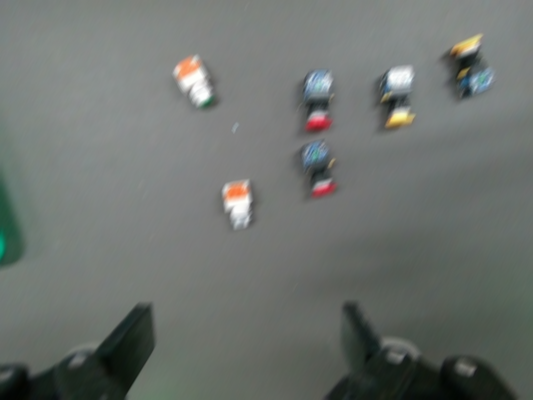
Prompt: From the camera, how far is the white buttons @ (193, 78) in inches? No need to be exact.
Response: 18

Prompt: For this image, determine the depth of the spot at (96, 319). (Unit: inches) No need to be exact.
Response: 21

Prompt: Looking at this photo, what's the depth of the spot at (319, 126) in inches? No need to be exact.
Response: 19

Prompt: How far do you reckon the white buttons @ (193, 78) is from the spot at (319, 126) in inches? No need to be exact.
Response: 8

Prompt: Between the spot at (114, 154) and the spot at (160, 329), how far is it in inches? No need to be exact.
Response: 12

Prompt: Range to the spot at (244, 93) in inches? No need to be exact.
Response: 19

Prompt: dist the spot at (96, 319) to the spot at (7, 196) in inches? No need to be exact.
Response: 9

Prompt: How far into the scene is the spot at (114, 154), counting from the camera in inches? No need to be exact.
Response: 19

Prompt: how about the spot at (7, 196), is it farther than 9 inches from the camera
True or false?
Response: True

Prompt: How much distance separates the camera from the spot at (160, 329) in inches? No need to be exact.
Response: 21

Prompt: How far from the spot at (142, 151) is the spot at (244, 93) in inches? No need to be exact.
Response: 7

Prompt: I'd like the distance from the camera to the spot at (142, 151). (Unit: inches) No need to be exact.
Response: 19

